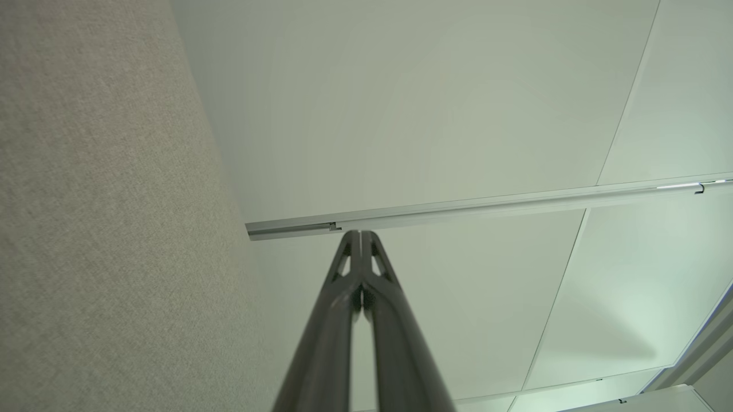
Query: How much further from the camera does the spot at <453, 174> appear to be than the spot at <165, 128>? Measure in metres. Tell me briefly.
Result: About 0.486 metres.
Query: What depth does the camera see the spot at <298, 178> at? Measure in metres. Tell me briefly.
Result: Somewhere near 0.706 metres.
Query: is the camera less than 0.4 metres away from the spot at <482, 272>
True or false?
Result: False
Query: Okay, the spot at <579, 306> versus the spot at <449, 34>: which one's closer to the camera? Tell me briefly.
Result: The spot at <449, 34>, it seems.
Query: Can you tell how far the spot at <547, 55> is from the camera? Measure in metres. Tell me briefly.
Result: Close to 0.611 metres.
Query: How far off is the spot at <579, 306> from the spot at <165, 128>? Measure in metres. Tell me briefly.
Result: Somewhere around 1.371 metres.
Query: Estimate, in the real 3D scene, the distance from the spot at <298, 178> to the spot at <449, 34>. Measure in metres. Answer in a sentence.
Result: It's about 0.463 metres.
